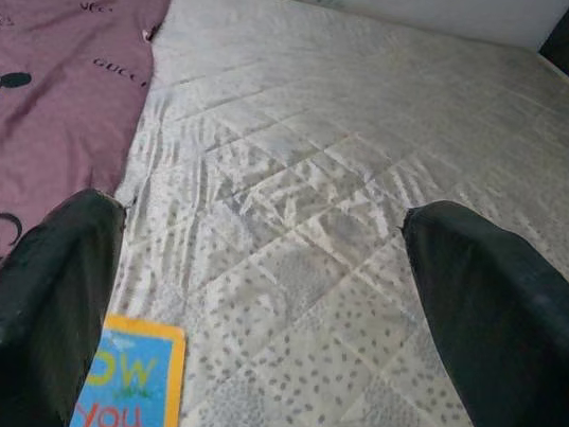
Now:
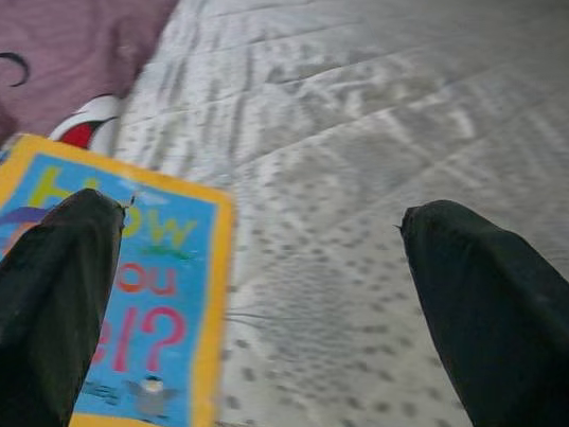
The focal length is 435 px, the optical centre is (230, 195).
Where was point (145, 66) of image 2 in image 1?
[115, 193]
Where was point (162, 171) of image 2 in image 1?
[130, 308]
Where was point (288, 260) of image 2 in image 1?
[226, 383]
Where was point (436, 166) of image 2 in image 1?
[351, 274]
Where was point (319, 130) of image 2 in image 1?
[258, 248]
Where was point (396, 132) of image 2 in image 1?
[322, 241]
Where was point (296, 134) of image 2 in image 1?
[239, 254]
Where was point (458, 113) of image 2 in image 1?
[377, 212]
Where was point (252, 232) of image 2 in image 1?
[200, 360]
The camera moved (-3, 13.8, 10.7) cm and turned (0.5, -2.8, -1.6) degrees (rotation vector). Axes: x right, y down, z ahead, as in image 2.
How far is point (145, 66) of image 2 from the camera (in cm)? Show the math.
Match in image 1: (115, 193)
Lens distortion: small
With the camera's turn undone = (115, 193) rotated by (-0.5, 2.8, 1.6) degrees = (138, 194)
Parallax in y = 194 - 66 = 128 px
Pixels from centre = 194 - 195 = -1 px
Depth = (focal length * move down - pixels from centre * move ahead) / parallax = (435 * 13.8 - (-1) * 10.7) / 128 = (6003 - (-10.7)) / 128 = 6013.7 / 128 = 47.0 cm
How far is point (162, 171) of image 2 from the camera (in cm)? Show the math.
Match in image 1: (130, 308)
Lens distortion: small
With the camera's turn undone = (130, 308) rotated by (-0.5, 2.8, 1.6) degrees = (149, 308)
Parallax in y = 308 - 171 = 137 px
Pixels from centre = 308 - 195 = 113 px
Depth = (focal length * move down - pixels from centre * move ahead) / parallax = (435 * 13.8 - 113 * 10.7) / 137 = (6003 - 1209.1) / 137 = 4793.9 / 137 = 35.0 cm
